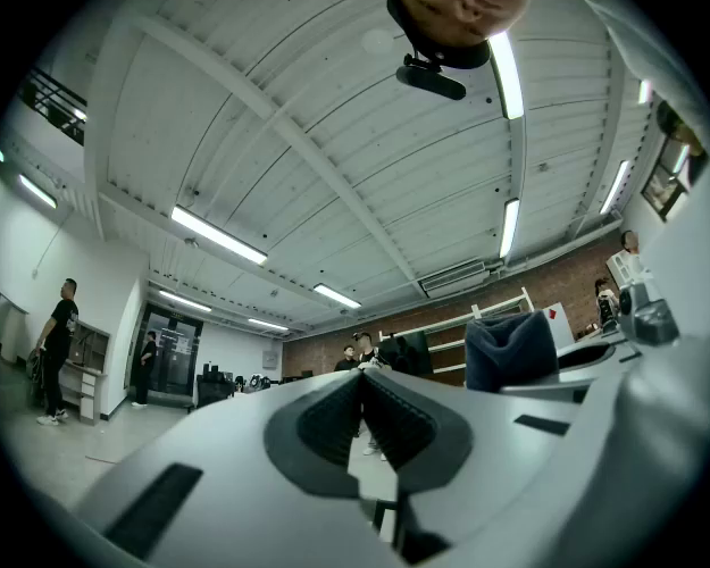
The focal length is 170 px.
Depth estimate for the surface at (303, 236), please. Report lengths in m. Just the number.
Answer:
2.39
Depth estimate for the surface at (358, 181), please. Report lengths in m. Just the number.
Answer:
1.73
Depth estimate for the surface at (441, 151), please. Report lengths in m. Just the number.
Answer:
1.42
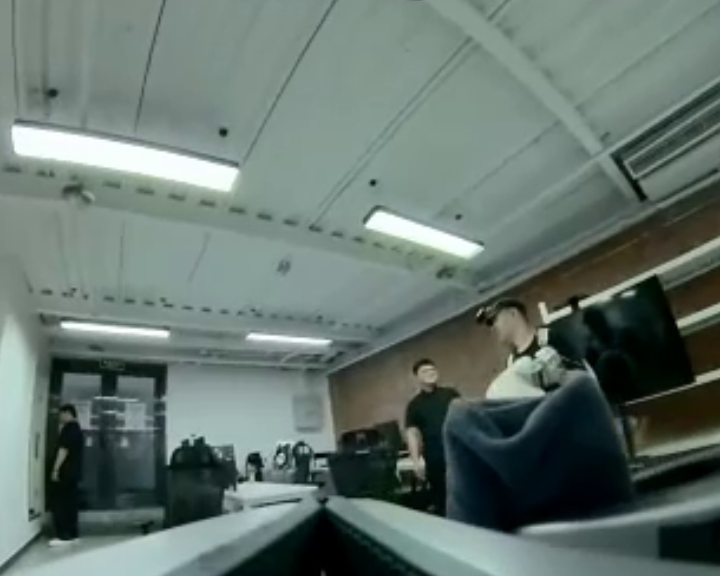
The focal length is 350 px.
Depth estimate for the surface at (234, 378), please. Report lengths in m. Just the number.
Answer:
5.35
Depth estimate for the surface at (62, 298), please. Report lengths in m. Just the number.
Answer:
3.45
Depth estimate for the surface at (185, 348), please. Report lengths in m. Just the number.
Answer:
4.93
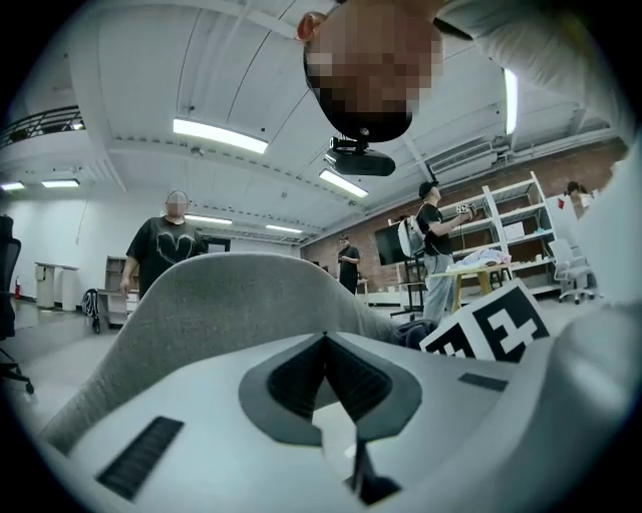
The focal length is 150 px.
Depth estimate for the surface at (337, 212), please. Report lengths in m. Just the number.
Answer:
4.89
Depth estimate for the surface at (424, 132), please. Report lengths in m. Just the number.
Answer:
1.79
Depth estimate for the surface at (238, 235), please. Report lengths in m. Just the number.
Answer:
5.04
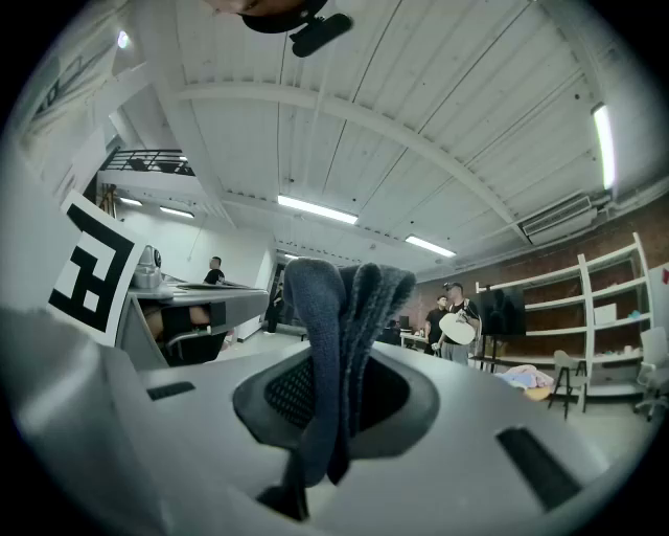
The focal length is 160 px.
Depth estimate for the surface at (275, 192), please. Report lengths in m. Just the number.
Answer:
2.63
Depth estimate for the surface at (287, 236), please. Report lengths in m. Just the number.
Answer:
4.39
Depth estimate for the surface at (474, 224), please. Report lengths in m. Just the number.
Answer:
2.39
